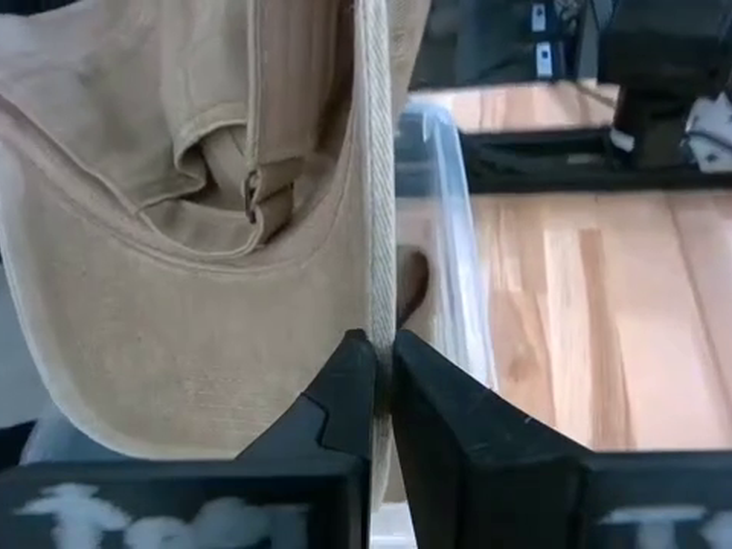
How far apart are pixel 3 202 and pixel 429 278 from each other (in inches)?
10.99

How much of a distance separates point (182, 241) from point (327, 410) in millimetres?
128

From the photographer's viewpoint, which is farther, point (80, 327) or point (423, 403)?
point (80, 327)

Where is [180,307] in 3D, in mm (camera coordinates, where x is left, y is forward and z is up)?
(68, 178, -12)

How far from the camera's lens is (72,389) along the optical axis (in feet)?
0.562

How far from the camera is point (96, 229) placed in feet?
0.578

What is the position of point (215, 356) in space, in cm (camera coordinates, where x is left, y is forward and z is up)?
(5.4, 17.6, -2.9)

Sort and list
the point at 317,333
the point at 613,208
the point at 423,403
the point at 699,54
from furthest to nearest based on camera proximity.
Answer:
the point at 613,208 > the point at 699,54 > the point at 317,333 > the point at 423,403

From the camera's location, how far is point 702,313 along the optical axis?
0.358 m

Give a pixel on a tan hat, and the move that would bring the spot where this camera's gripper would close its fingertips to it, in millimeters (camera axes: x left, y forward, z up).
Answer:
(194,275), offset (67, 67, 18)

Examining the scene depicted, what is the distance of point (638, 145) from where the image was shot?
0.422m

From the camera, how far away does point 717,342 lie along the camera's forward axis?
0.341 metres

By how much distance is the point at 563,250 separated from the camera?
41.8cm

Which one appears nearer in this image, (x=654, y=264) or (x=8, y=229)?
(x=8, y=229)

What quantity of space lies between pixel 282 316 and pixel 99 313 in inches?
2.75

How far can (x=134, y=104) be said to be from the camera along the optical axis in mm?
180

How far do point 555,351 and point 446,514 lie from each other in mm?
314

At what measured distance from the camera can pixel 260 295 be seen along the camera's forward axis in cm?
17.2
